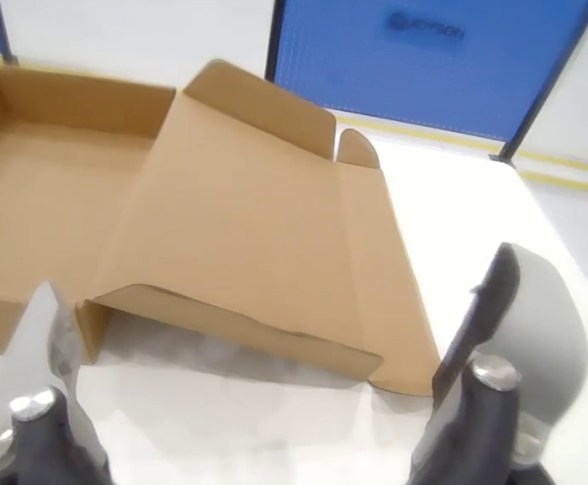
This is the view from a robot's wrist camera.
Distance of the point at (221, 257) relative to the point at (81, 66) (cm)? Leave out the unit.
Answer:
253.0
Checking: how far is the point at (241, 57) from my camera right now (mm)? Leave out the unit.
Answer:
2248
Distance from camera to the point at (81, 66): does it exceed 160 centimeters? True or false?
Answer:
True.
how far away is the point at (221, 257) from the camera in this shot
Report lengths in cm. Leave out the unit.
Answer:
30.6
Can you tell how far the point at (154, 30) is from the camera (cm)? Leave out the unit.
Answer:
216.0
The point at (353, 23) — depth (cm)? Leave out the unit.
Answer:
211.3
